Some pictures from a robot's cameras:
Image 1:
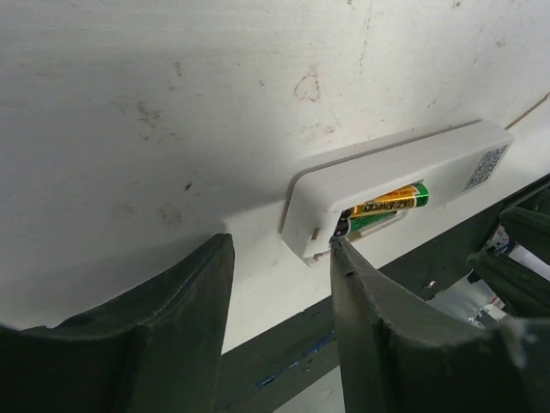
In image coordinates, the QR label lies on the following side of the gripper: right.
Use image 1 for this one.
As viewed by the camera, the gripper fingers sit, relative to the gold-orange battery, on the left.
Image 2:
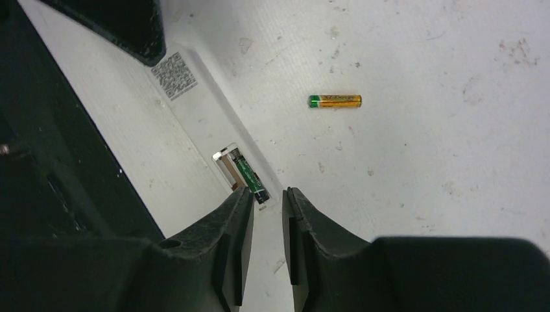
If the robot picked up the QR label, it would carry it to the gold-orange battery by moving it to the right in the frame.
